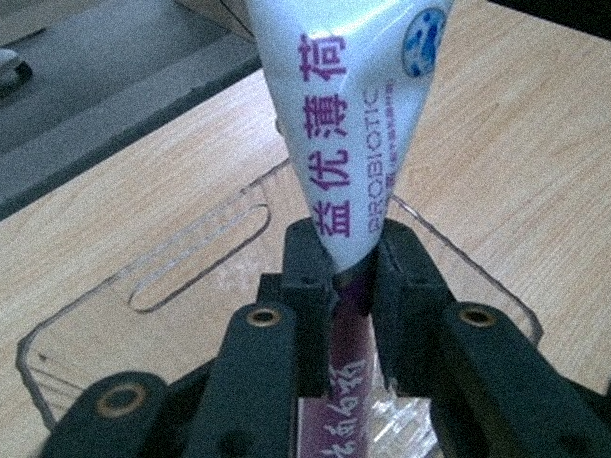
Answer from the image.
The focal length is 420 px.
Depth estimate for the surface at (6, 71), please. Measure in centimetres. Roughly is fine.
148 centimetres
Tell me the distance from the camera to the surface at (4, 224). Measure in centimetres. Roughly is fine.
29 centimetres
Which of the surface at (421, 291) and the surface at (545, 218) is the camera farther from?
The surface at (545, 218)
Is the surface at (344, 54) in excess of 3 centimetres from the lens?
Yes
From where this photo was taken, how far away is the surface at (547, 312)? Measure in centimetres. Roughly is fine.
22 centimetres
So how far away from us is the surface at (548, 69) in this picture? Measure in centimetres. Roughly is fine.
34 centimetres
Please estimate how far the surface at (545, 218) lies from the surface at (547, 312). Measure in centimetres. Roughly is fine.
6 centimetres
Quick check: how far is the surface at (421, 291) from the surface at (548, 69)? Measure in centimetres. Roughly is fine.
35 centimetres
